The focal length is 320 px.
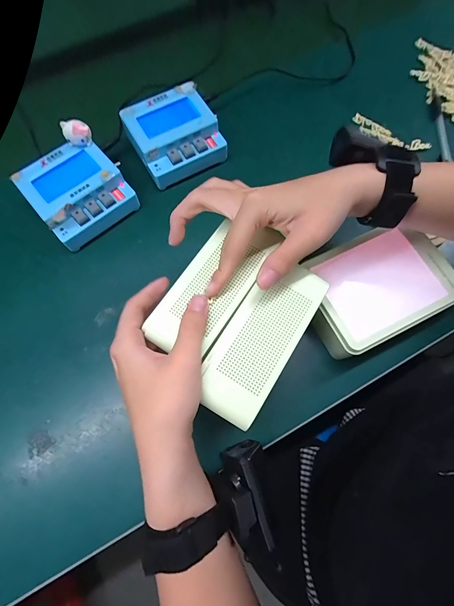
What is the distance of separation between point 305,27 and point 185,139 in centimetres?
37.6

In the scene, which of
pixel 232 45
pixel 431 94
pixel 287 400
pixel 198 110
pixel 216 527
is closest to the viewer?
pixel 216 527

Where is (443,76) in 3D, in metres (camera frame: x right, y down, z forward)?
(0.318, -0.333, 0.464)

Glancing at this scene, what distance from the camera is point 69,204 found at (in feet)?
1.15

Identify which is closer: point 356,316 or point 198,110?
point 356,316

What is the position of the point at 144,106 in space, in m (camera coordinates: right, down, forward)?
(-0.102, -0.244, 0.397)

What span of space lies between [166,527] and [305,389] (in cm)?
19.3

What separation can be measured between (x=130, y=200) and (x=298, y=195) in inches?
8.83

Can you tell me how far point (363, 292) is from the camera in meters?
0.31

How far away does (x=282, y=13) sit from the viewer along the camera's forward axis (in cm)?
55.3

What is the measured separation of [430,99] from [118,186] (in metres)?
0.45

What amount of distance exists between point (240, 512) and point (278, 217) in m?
0.21

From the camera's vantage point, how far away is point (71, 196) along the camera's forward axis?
35.3 centimetres

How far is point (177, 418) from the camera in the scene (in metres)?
0.21

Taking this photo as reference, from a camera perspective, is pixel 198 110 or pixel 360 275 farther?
pixel 198 110

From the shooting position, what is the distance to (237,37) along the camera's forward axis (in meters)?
0.56

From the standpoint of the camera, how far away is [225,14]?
526 millimetres

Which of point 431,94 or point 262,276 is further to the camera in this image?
point 431,94

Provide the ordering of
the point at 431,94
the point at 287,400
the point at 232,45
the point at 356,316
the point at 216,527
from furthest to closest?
the point at 232,45 > the point at 431,94 > the point at 287,400 > the point at 356,316 > the point at 216,527

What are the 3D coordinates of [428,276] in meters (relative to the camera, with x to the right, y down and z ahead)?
(0.200, -0.026, 0.311)

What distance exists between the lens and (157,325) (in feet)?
0.82

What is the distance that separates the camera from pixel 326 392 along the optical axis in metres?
0.34

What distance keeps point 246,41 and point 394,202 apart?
51.4 cm
